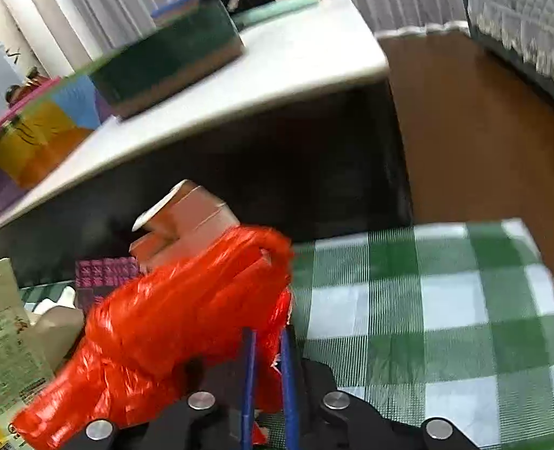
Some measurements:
**Question:** checking depth order, point (457, 169) or the red bag at (181, 313) nearer the camera?
**Answer:** The red bag at (181, 313)

**Question:** checking depth order, point (462, 87) or point (114, 120) nearer the camera?
**Answer:** Point (114, 120)

**Question:** checking depth order, point (341, 11) or point (232, 77) nearer the camera?
**Answer:** Point (232, 77)

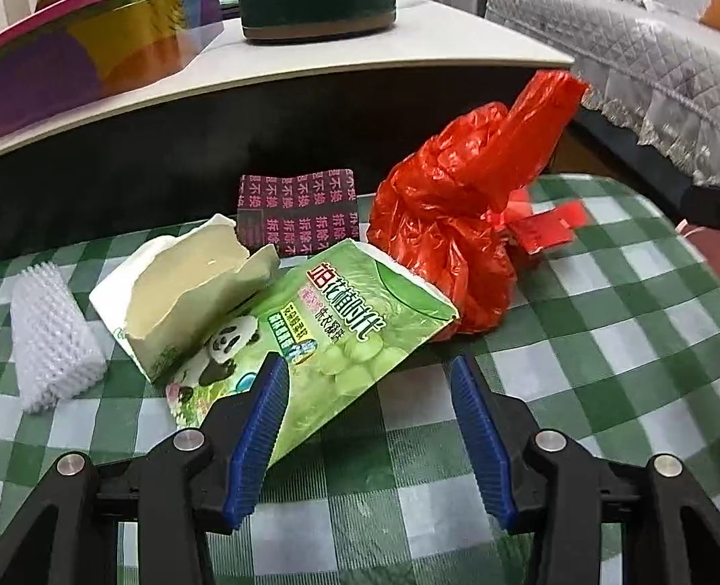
**Question:** checking depth order, point (626, 93) or the green pouch at (324, 344) nearer the camera?
**Answer:** The green pouch at (324, 344)

**Question:** checking depth order, point (125, 295) or point (192, 219) nearer the camera?
**Answer:** Point (125, 295)

**Question:** checking depth order, point (240, 112) or point (663, 458) nearer the camera?
**Answer:** Point (663, 458)

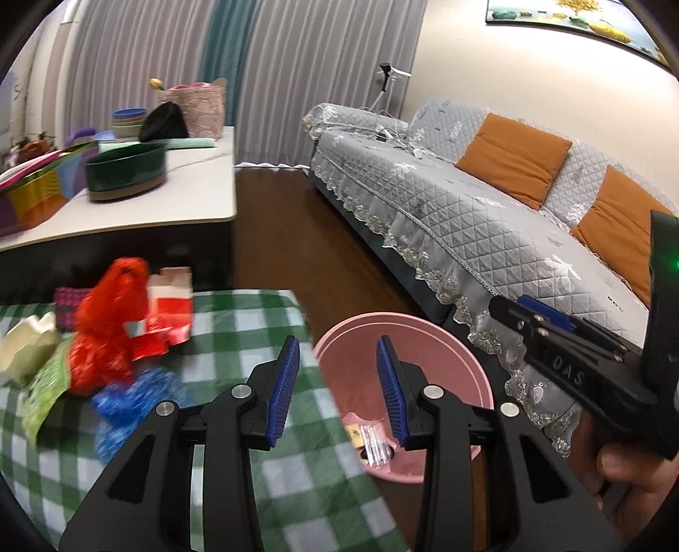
**Question:** checking depth order, point (458, 72) or the bin at (407, 339) nearer the camera?
**Answer:** The bin at (407, 339)

**Question:** checking depth order, point (194, 119) or point (527, 193) nearer the camera?
**Answer:** Point (194, 119)

**Question:** checking depth order, point (259, 85) or point (342, 423) nearer the camera?
**Answer:** Point (342, 423)

